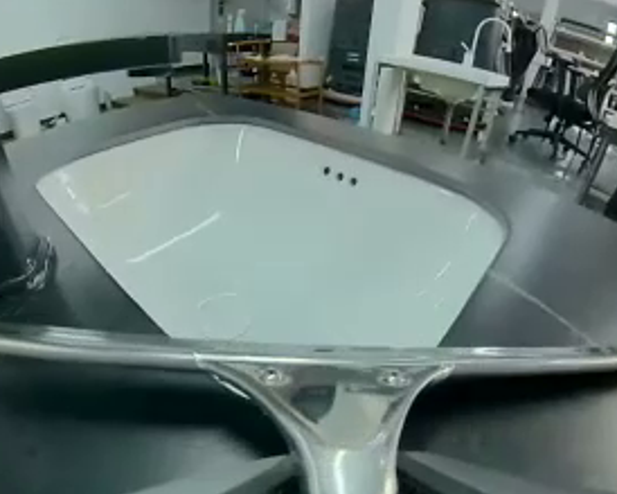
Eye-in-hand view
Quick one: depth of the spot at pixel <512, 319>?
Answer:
Close to 18.0 cm.
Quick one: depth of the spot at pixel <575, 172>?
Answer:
Close to 212.1 cm.
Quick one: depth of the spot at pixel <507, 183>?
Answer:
Close to 35.0 cm.
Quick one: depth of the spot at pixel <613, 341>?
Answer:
Close to 16.2 cm.
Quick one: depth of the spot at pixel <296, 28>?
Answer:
Close to 325.9 cm.
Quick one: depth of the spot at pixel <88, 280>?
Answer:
Close to 18.8 cm.
